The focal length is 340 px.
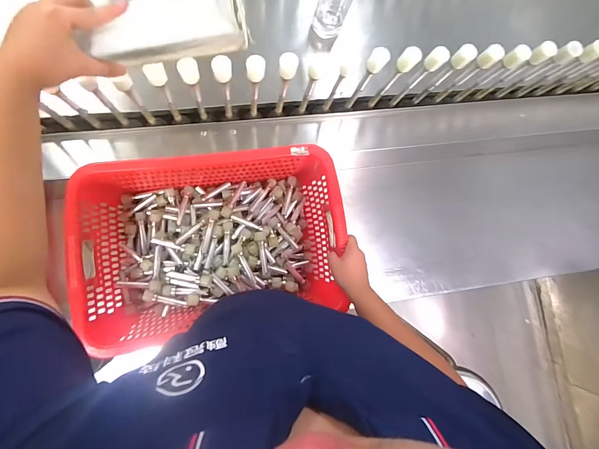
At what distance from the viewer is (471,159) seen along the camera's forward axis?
5.158 ft

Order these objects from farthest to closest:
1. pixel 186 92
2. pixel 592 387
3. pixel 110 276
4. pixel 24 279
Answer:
pixel 592 387 → pixel 110 276 → pixel 186 92 → pixel 24 279

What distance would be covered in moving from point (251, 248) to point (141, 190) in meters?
0.274

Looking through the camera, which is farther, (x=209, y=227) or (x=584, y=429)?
(x=584, y=429)

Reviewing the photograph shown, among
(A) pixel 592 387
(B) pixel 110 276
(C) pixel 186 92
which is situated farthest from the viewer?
(A) pixel 592 387

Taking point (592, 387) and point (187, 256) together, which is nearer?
point (187, 256)

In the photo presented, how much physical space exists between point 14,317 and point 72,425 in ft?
0.426

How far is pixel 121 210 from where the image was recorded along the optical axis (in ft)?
2.410

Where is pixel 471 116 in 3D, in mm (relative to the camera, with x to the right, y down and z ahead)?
(435, -279, 856)

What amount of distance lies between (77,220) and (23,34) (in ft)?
1.189

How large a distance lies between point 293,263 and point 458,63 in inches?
20.05

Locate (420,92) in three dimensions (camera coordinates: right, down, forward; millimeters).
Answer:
(241, -268, 670)

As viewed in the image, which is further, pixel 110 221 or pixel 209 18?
pixel 110 221

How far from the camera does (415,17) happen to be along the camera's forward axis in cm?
83.2

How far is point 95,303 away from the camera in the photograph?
0.640 metres

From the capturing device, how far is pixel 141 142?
0.747 m

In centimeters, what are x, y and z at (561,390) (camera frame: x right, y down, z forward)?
(110.9, 69.5, 153.4)

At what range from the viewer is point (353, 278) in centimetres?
64.3

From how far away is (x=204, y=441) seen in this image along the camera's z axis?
0.220m

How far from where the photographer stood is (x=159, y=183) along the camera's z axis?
28.46 inches

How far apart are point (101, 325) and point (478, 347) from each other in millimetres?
1540

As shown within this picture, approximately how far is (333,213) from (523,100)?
51.5cm

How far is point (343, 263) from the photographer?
65.6cm
